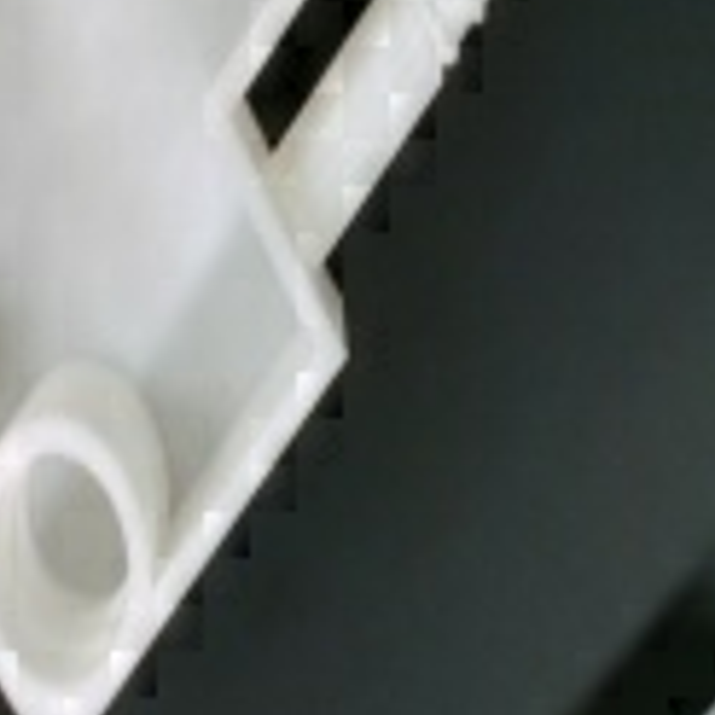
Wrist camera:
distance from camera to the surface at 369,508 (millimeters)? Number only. 195
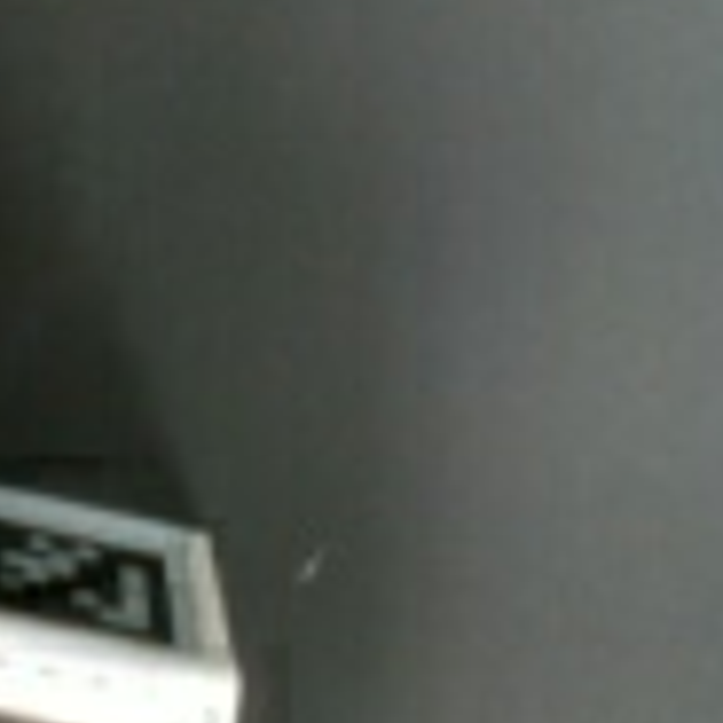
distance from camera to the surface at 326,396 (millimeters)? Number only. 146
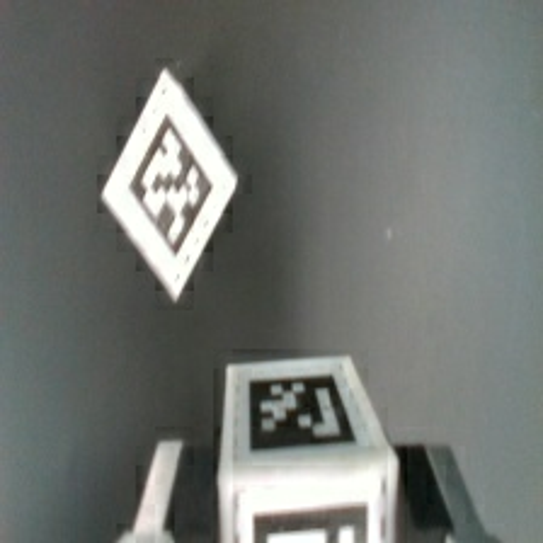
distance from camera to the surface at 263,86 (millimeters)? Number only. 161
